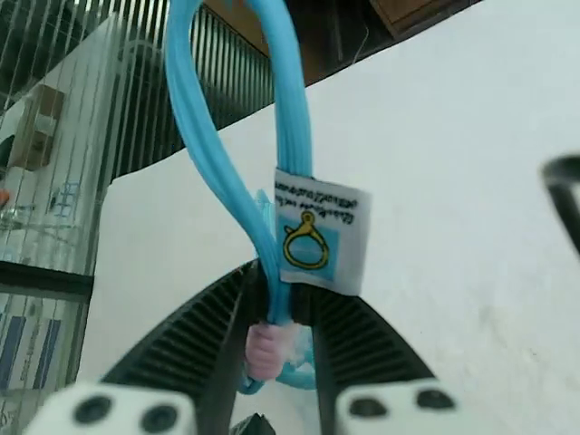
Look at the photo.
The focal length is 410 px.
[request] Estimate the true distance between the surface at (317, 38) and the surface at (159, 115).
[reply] 1132 mm
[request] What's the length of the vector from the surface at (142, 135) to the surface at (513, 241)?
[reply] 957 mm
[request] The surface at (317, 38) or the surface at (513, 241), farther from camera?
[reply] the surface at (317, 38)
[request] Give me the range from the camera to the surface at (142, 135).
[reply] 1079 mm
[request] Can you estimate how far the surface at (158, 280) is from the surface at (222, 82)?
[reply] 891 mm
